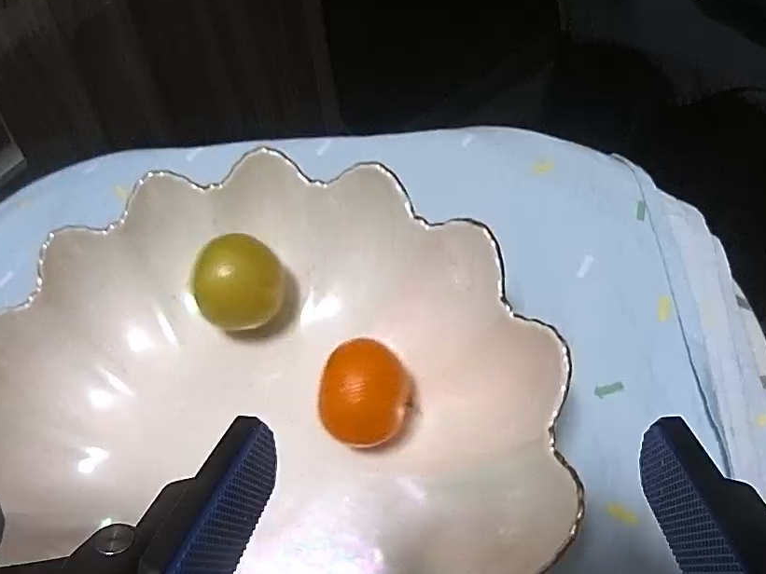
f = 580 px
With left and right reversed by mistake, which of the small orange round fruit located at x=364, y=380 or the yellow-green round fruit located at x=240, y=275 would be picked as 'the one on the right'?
The yellow-green round fruit

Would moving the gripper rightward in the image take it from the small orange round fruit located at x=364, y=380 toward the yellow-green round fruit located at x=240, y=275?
No

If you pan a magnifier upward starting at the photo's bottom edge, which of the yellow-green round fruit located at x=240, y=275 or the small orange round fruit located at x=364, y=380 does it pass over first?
The small orange round fruit

